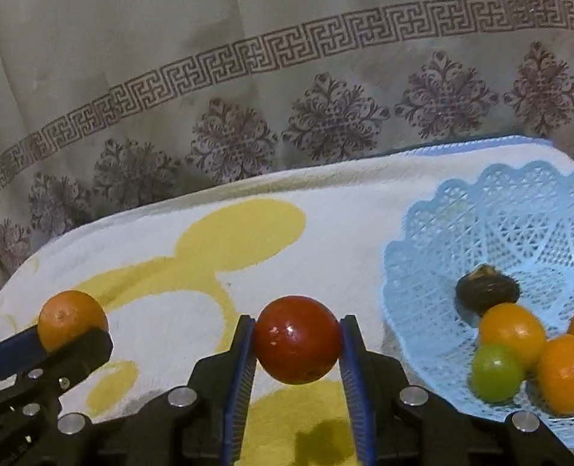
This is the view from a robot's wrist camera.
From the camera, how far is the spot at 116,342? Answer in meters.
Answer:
0.300 m.
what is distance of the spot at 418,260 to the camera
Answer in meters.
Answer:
0.221 m.
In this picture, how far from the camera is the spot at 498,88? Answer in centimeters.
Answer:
40.9 cm.
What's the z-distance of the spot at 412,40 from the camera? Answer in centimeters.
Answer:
40.2 cm.
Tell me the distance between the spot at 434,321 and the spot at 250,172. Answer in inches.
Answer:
15.8 in.
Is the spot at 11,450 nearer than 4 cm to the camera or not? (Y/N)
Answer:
N.
